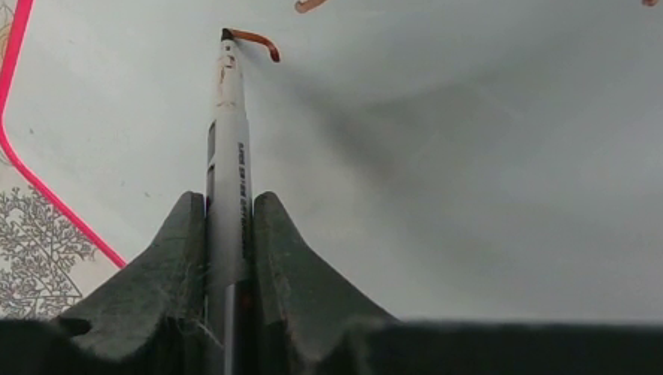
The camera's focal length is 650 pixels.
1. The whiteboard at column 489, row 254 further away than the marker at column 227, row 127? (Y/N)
Y
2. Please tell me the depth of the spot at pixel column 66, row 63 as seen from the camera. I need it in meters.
I'd say 0.217 m.
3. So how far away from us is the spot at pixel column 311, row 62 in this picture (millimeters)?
The camera is 173 mm from the spot at pixel column 311, row 62.
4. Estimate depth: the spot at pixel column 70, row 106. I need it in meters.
The camera is 0.231 m from the spot at pixel column 70, row 106.
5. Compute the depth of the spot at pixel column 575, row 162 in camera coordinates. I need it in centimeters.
The depth is 15.9 cm.
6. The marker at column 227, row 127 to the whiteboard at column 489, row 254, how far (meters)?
I'd say 0.082 m.
